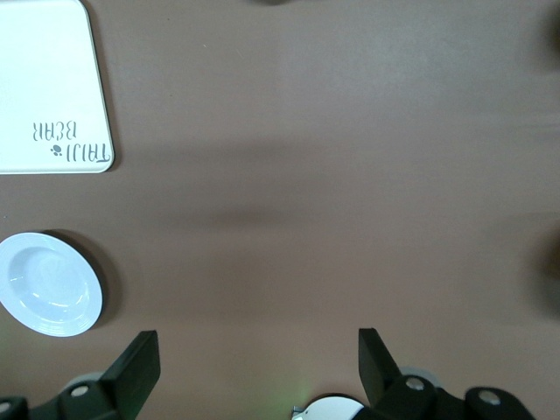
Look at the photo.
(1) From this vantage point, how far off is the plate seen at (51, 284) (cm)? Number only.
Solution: 64.4
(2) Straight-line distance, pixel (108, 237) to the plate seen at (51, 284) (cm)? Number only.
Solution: 16.1
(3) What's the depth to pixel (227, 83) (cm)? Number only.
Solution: 50.5
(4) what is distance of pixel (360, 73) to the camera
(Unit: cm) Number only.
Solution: 47.9
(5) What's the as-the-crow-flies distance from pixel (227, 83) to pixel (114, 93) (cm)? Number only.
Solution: 18.4
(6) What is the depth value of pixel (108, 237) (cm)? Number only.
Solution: 61.1
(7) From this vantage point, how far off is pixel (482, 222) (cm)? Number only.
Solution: 52.1
